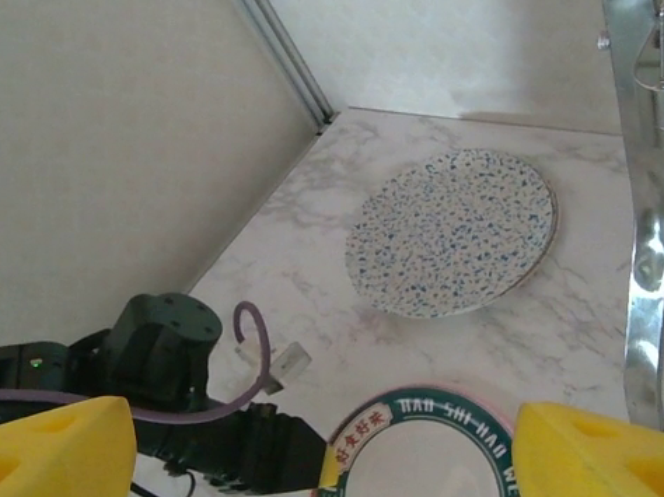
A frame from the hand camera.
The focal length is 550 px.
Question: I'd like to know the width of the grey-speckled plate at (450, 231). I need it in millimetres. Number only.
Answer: 255

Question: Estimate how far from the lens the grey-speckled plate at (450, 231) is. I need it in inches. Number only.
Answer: 25.9

